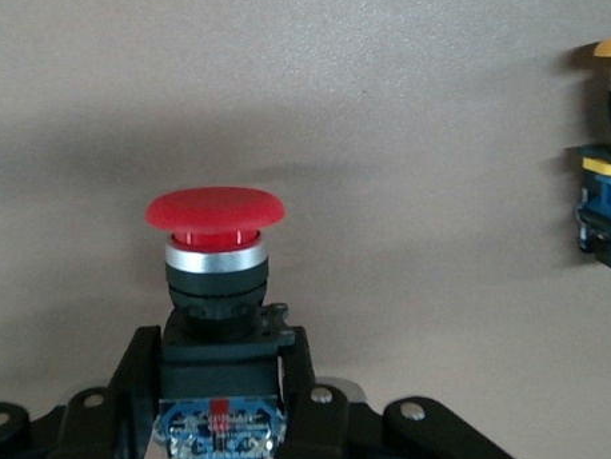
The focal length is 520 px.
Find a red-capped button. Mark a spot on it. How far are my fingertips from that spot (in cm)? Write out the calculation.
Where the fingertips would meet: at (219, 354), depth: about 16.4 cm
Red-capped button: at (211, 218), depth: about 13.6 cm
Ahead = object depth - fingertip depth = 13.6 - 16.4 = -2.8 cm
Right of the fingertips: about 0.0 cm
Down from the fingertips: about -4.6 cm
Distance = sqrt(ahead^2 + right^2 + down^2) = sqrt((-2.8)^2 + 0.0^2 + (-4.6)^2) = 5.4 cm
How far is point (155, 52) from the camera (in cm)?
17.8
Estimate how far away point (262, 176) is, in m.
0.185
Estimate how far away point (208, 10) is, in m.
0.176
